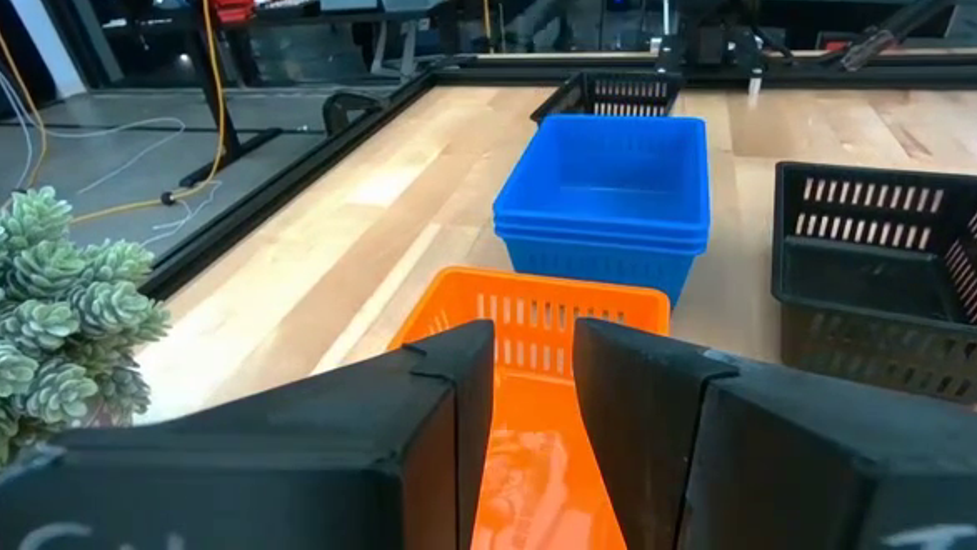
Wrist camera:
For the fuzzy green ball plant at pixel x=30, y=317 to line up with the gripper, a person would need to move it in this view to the right.
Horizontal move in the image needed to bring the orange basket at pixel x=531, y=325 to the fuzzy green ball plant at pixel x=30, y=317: left.
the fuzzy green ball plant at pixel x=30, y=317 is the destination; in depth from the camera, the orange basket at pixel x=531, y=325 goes closer
